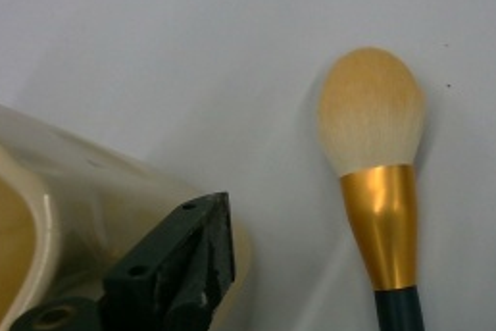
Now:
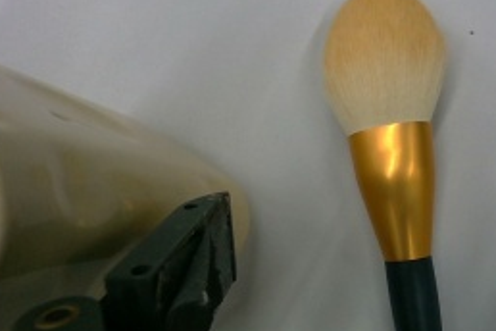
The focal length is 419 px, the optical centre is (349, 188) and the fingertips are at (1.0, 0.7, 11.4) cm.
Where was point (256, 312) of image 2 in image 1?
out of view
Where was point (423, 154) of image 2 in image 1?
[407, 194]
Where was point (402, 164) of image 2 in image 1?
[388, 202]
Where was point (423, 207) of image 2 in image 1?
[407, 241]
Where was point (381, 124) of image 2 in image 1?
[368, 166]
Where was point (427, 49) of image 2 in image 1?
[407, 101]
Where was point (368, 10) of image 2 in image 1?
[355, 69]
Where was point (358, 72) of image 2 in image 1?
[347, 122]
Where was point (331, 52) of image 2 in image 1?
[323, 106]
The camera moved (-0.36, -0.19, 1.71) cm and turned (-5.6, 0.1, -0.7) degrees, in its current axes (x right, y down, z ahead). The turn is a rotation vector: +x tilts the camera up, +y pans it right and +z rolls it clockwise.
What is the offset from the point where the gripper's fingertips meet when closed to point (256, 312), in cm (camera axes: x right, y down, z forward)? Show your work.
Match in image 1: out of view, so can't triangulate
Estimated depth ≈ 16.6 cm
Right of the camera = (x − centre x) × depth / focal length = (256 − 349) × 16.6 / 419 = -3.7 cm
Down from the camera = (y − centre y) × depth / focal length = (312 − 188) × 16.6 / 419 = 4.9 cm
Offset = (right, down, depth) − fingertips = (-3.7, 4.9, 16.6) − (1.0, 0.7, 11.4) = (-4.7, 4.2, 5.2) cm
Between the fingers? no
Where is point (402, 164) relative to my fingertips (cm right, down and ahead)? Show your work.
Match in image 1: (388, 202)
Lens distortion: small
Corrected for the turn = (388, 202) rotated by (5.6, -0.1, 0.7) degrees = (387, 161)
Parallax in x = 387 − 402 = -15 px
Pixels from centre = 387 − 349 = 38 px
Depth = (focal length × move right − pixels from centre × move ahead) / parallax = (419 × (-0.36) − 38 × 1.71) / (-15) = (-150.84 − 64.98) / (-15) = -215.82 / (-15) = 14.4 cm
Right of the camera = (x − centre x) × depth / focal length = (402 − 349) × 14.4 / 419 = 1.8 cm
Down from the camera = (y − centre y) × depth / focal length = (164 − 188) × 14.4 / 419 = -0.8 cm
Offset = (right, down, depth) − fingertips = (1.8, -0.8, 14.4) − (1.0, 0.7, 11.4) = (0.8, -1.5, 3.0) cm
Between the fingers? no
